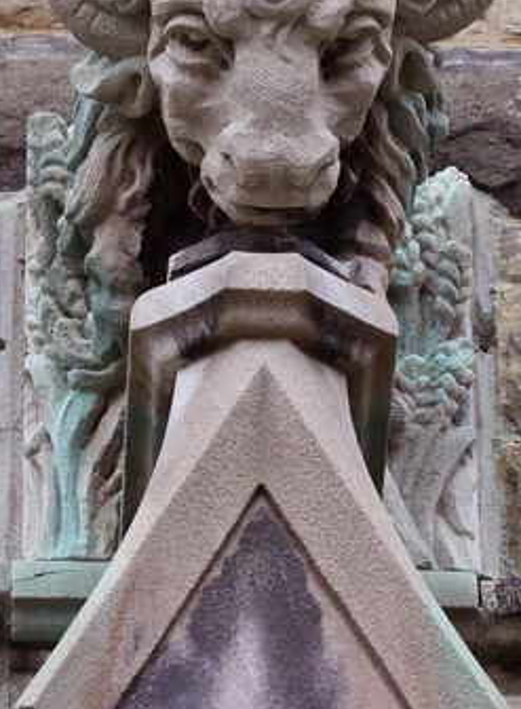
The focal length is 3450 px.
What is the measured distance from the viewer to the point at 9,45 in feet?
15.1

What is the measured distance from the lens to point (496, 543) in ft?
13.8

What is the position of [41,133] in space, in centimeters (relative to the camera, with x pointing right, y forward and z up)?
(-26, 414, 26)

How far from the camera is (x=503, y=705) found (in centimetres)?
312

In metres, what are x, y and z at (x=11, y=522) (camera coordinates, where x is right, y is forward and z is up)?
(-0.30, 4.17, -0.20)

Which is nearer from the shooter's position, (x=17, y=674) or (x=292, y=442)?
(x=292, y=442)

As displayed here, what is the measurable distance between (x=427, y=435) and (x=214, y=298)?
739 millimetres

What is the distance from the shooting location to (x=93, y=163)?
3.77 meters

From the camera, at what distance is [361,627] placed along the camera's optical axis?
317cm

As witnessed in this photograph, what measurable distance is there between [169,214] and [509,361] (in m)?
0.74

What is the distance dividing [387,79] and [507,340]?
0.76 meters

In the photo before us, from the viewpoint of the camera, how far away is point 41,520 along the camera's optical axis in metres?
4.04

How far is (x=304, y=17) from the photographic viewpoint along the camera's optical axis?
11.4 feet

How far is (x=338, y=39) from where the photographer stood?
3538mm

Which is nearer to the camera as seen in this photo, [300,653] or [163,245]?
[300,653]

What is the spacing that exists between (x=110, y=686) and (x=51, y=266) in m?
1.00

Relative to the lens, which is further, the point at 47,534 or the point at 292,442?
the point at 47,534

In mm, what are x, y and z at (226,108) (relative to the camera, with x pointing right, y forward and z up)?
(-34, 3509, 250)

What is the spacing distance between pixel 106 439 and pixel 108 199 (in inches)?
13.6

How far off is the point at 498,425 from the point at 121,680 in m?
1.28

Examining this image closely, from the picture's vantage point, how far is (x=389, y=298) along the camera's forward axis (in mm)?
4182
